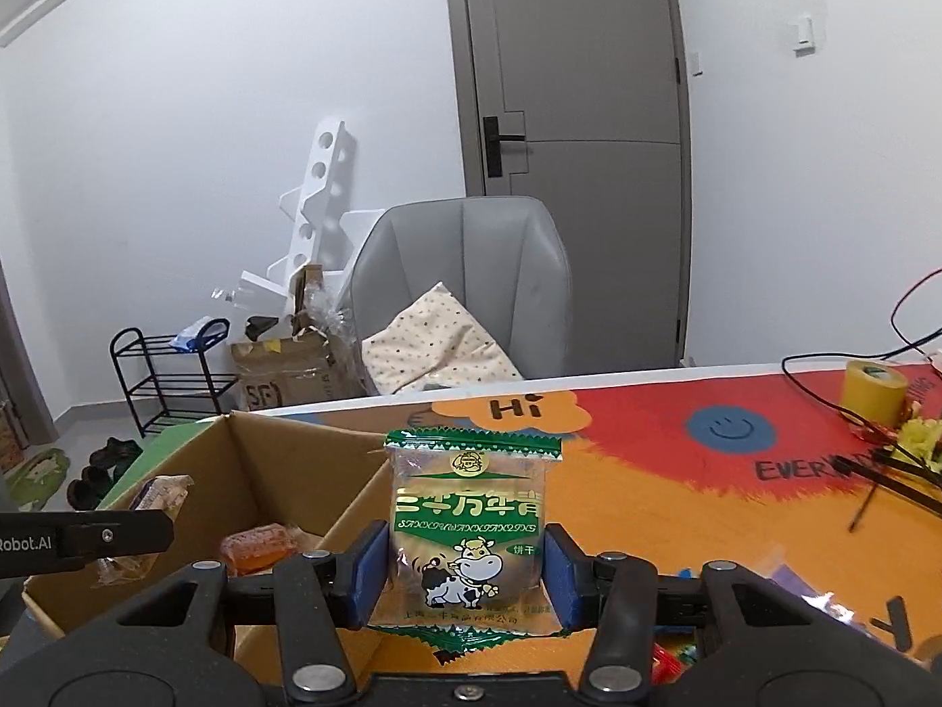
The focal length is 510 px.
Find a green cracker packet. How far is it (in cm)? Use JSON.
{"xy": [468, 540], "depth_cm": 13.5}
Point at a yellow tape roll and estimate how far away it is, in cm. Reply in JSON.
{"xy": [872, 387], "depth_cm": 40.7}
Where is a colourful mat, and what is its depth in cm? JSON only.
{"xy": [656, 480], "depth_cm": 40.3}
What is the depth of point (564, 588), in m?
0.106
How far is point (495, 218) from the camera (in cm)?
106.5
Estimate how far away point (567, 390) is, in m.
0.562
